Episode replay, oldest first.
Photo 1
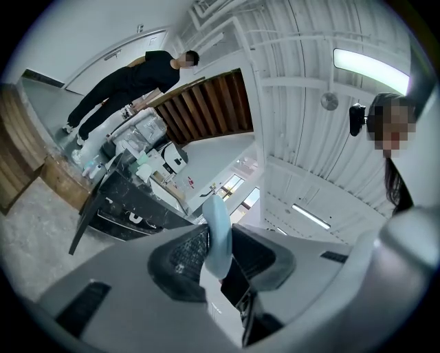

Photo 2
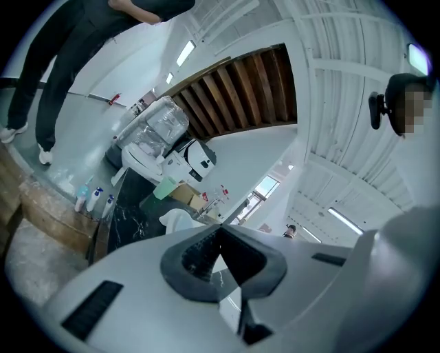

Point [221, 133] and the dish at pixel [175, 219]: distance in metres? 2.23
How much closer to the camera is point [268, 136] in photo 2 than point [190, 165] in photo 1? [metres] 0.47
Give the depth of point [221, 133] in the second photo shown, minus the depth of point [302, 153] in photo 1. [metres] 0.54
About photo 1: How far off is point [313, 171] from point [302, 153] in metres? 0.50
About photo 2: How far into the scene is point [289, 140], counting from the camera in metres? 1.50
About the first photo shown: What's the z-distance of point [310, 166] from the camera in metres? 1.51
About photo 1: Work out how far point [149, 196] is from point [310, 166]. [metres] 2.28
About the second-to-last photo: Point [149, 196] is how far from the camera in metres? 0.52
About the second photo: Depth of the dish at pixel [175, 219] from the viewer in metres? 0.28
